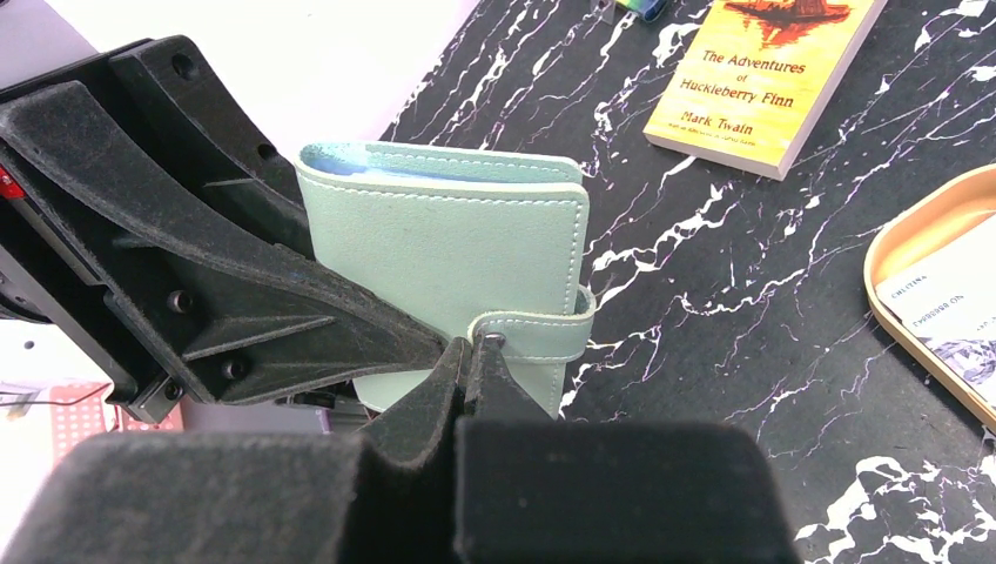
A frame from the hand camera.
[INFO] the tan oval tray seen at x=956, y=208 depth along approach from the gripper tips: 11.5 centimeters
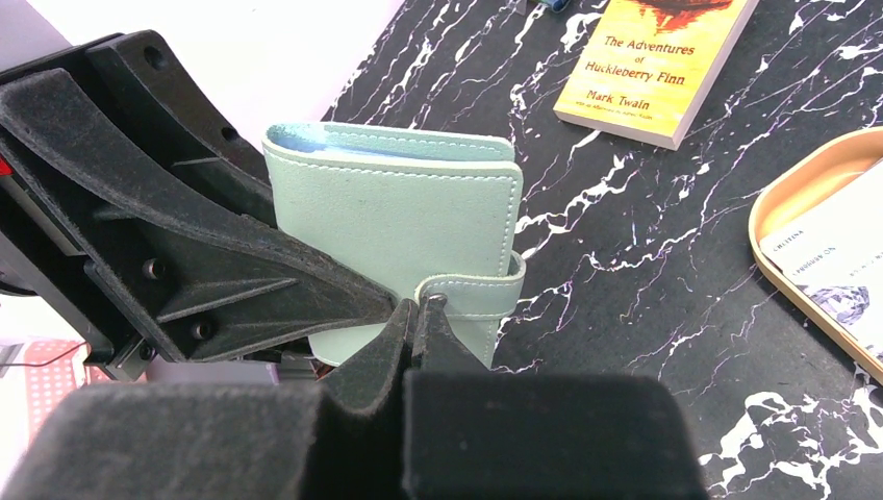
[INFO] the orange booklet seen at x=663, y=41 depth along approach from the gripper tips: 26.3 centimeters
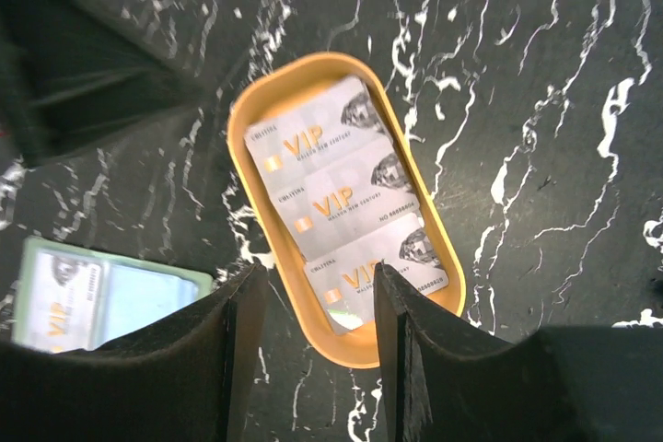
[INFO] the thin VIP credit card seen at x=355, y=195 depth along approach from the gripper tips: 10.0 centimeters
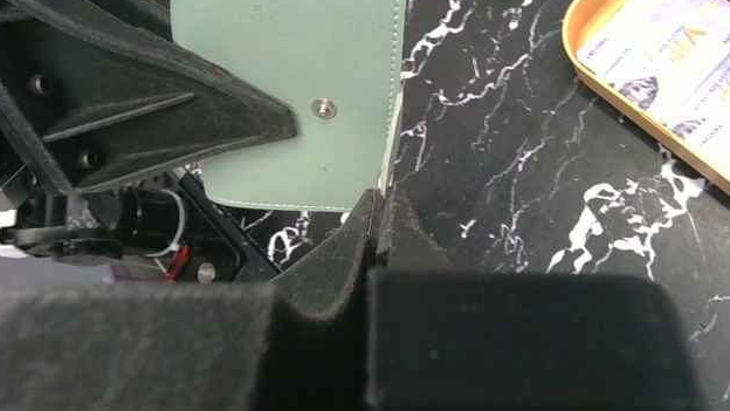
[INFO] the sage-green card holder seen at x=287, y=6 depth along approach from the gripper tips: 5.3 centimeters
